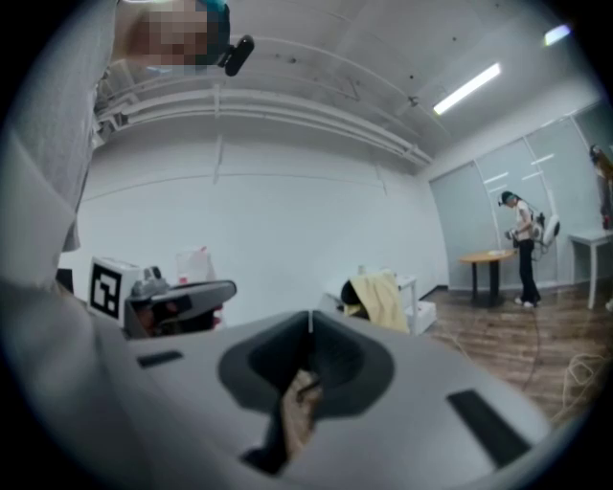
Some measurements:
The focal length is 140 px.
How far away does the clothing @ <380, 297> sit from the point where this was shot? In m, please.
~0.56m
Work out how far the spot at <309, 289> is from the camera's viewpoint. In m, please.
~1.51m
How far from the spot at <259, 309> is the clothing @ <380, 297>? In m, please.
~1.16m
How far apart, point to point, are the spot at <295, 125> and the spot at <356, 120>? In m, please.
~0.96m
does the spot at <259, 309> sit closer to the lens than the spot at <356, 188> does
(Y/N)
Y
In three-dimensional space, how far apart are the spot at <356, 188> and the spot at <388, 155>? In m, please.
~1.54m
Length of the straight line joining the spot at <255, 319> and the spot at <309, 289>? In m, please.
~0.64m
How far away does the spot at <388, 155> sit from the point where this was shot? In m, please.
~2.59m
